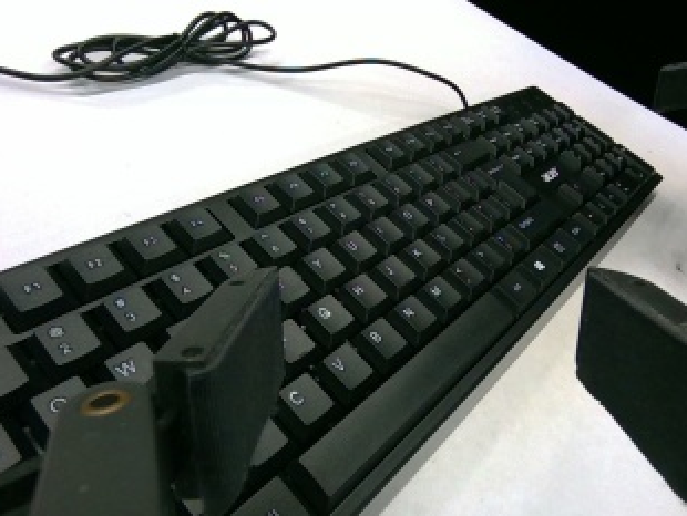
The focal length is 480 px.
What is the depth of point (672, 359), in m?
0.073
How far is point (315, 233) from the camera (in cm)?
19.7
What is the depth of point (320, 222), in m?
0.202
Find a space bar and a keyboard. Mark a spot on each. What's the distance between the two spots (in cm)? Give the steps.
Space bar: at (335, 463), depth ≈ 14.1 cm
Keyboard: at (426, 235), depth ≈ 22.2 cm
Difference in the image plane ≈ 7.9 cm
Depth difference = 22.2 - 14.1 = 8.1 cm
Total distance = sqrt(difference in the image plane^2 + depth difference^2) = sqrt(7.9^2 + 8.1^2) = 11.3 cm
